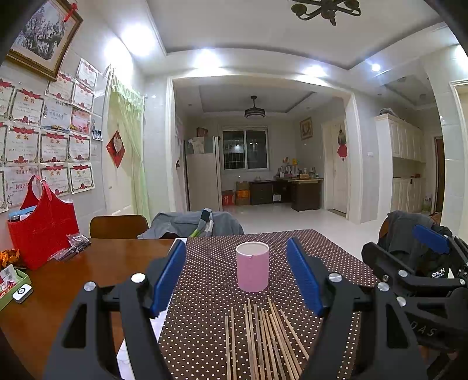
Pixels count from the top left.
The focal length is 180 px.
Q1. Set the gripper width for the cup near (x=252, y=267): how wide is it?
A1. 7.9 cm

